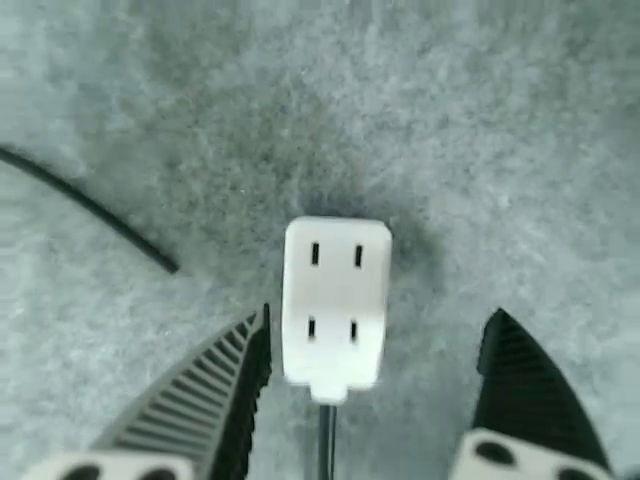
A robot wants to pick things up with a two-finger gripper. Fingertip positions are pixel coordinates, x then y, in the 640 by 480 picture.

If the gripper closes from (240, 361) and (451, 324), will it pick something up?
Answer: Yes

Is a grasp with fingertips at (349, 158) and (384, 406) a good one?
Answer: Yes

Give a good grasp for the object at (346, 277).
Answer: [[256, 295], [420, 306]]

